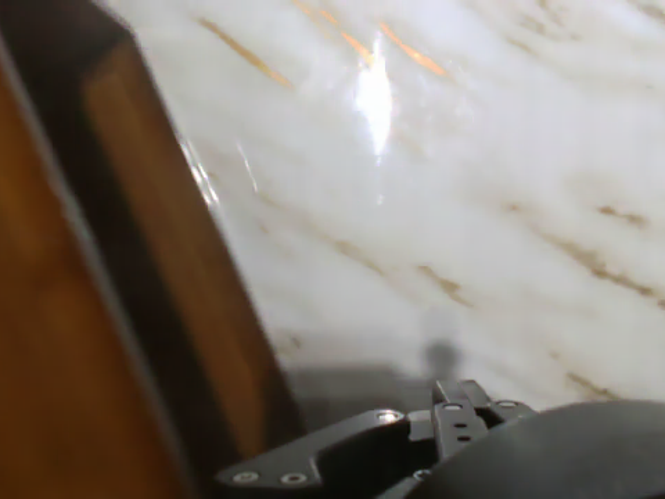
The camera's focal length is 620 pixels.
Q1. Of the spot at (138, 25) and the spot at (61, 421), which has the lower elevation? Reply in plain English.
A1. It's the spot at (138, 25).

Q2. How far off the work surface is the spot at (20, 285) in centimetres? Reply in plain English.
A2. Its height is 27.2 centimeters.

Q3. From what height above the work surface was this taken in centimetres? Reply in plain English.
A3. The camera is at 50.2 centimeters.

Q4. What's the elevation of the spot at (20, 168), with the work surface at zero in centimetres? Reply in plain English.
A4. Its height is 27.2 centimeters.

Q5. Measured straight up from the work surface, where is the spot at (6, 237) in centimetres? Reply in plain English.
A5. Its height is 27.2 centimeters.

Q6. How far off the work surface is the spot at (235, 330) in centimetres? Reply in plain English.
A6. It's 2.1 centimeters up.

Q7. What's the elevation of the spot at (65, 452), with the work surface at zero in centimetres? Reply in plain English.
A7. It's 27.3 centimeters up.

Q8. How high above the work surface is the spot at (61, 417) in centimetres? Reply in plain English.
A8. Its height is 27.3 centimeters.

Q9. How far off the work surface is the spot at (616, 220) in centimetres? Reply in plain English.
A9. It's 0.0 centimeters up.

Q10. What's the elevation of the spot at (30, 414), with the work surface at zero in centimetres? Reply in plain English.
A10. Its height is 27.3 centimeters.

